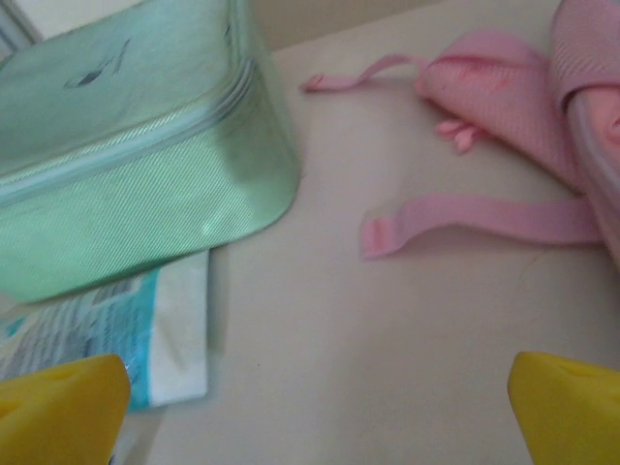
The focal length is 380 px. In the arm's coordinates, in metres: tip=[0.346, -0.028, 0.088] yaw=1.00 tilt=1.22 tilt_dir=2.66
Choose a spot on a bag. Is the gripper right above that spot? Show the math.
Bag: at (147, 154)
Where the gripper would land: (365, 453)
Error right in the image ≈ -0.082 m
Error up in the image ≈ 0.114 m
Image right, in the arm's axes = (cos(yaw), sin(yaw)) = (cos(1.00), sin(1.00)) = (0.540, 0.841)
Image up, in the arm's axes = (-sin(yaw), cos(yaw)) = (-0.841, 0.540)
Move = error right * image right + error up * image up = -0.082 * (0.540, 0.841) + 0.114 * (-0.841, 0.540) = (-0.140, -0.007) m
Target = tip + move = (0.346, -0.028) + (-0.140, -0.007) = (0.206, -0.035) m
Distance to move = sqrt((-0.140)^2 + (-0.007)^2) = 0.140 m
Lined up (within 0.02 m)? 0.140 >= 0.02, so no
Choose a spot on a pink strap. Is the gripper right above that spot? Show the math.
Pink strap: at (567, 222)
Where the gripper would land: (365, 453)
Error right in the image ≈ 0.108 m
Error up in the image ≈ 0.089 m
Image right, in the arm's axes = (cos(yaw), sin(yaw)) = (cos(1.00), sin(1.00)) = (0.540, 0.841)
Image up, in the arm's axes = (-sin(yaw), cos(yaw)) = (-0.841, 0.540)
Move = error right * image right + error up * image up = 0.108 * (0.540, 0.841) + 0.089 * (-0.841, 0.540) = (-0.017, 0.139) m
Target = tip + move = (0.346, -0.028) + (-0.017, 0.139) = (0.329, 0.111) m
Distance to move = sqrt((-0.017)^2 + 0.139^2) = 0.140 m
Lined up (within 0.02 m)? 0.140 >= 0.02, so no
